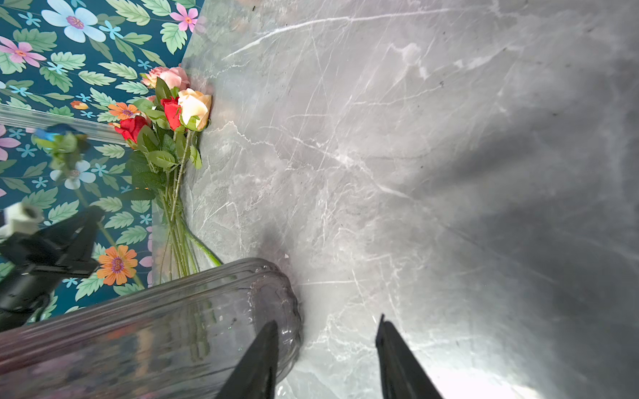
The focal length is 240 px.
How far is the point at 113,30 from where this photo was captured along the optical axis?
49.1 centimetres

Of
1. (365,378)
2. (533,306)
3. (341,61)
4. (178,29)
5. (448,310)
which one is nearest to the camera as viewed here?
(533,306)

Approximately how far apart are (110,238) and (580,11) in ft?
3.138

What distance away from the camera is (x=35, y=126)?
2.100ft

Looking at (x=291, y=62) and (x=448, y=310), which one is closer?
(x=448, y=310)

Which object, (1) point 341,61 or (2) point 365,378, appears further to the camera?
(1) point 341,61

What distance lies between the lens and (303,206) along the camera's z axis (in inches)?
8.31

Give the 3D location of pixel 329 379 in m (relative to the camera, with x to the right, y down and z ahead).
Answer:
(0.008, 0.122, 0.178)

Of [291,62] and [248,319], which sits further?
[291,62]

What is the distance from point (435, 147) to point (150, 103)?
58.2 cm

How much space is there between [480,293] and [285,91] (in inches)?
8.68

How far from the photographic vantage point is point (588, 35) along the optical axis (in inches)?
3.62

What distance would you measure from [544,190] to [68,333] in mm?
243

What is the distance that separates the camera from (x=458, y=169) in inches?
4.85

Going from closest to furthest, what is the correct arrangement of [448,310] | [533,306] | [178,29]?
[533,306]
[448,310]
[178,29]

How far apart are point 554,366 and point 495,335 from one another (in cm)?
2.0

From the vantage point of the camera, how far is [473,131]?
11.9 centimetres

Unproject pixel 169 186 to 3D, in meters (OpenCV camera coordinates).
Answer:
(-0.293, -0.025, 0.475)

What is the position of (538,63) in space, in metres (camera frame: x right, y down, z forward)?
(0.093, -0.054, 0.103)

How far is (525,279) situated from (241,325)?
0.164m

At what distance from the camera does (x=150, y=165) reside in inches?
18.76

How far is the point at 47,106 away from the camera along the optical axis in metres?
0.622

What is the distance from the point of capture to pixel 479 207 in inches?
4.55
